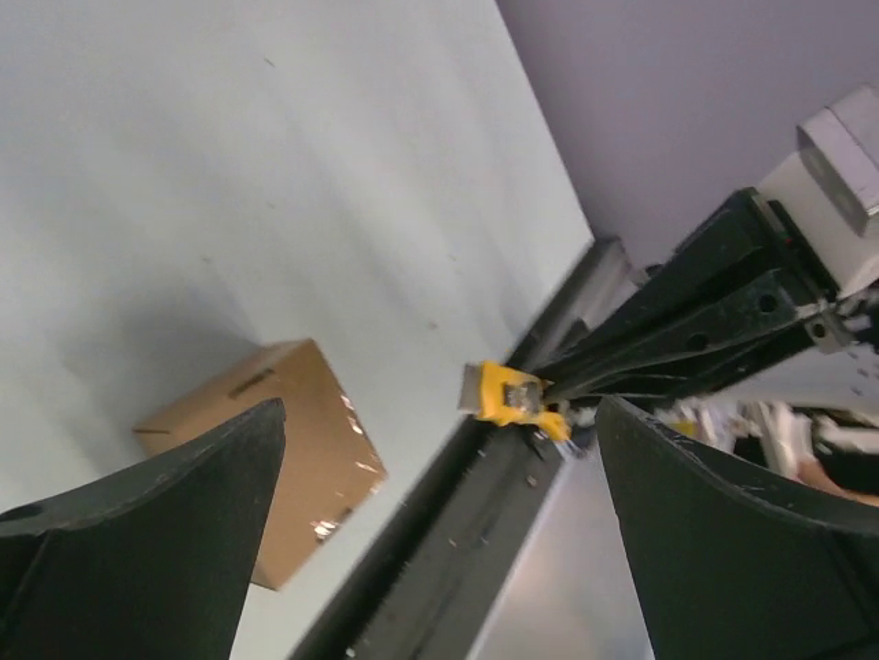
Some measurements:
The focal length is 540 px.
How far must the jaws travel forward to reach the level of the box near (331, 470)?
Approx. 6.8cm

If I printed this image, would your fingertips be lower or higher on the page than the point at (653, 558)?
Higher

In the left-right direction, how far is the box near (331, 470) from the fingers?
6.9cm to the left

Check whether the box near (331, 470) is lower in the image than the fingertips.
Yes

